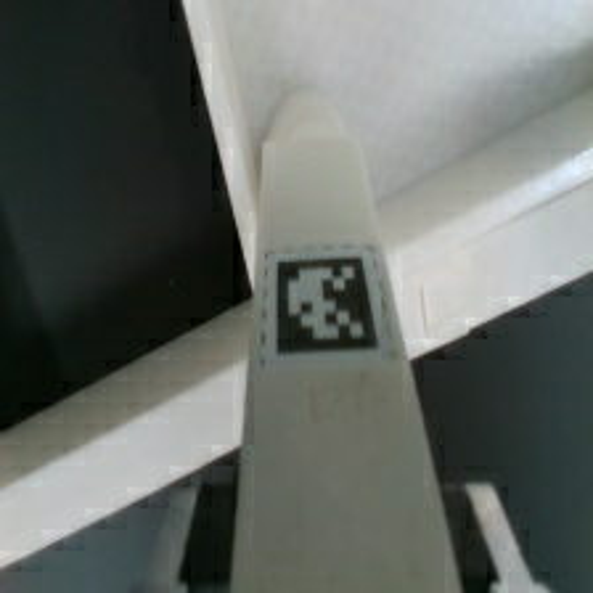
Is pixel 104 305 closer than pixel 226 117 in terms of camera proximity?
No

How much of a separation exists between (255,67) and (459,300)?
0.256 feet

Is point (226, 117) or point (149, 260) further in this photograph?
point (149, 260)

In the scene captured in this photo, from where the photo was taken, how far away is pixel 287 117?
0.13 m

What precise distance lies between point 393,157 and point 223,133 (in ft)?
0.26

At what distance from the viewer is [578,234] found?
132 mm

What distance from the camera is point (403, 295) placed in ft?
0.44

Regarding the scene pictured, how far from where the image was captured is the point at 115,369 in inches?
7.33

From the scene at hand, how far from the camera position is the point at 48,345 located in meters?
0.18

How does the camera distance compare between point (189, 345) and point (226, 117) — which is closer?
point (226, 117)

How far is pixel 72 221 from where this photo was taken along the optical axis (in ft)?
0.56

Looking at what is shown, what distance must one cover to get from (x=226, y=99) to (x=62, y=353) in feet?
0.38

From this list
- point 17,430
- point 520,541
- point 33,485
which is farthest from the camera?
point 520,541

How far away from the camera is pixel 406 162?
0.17 meters

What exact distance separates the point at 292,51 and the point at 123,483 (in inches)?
4.47

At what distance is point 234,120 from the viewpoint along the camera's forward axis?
4.80 inches

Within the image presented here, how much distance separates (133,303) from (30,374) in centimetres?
5.1

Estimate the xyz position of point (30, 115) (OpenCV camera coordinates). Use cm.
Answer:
(-10.3, -3.8, 15.9)

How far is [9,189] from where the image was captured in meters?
0.17

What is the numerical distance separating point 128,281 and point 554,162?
160 millimetres

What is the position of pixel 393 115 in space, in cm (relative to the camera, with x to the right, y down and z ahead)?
(3.7, -4.0, 16.6)

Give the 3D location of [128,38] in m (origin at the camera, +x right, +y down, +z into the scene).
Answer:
(-0.064, -0.053, 0.155)

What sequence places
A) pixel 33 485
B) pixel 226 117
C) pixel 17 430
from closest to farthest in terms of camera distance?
pixel 226 117
pixel 33 485
pixel 17 430
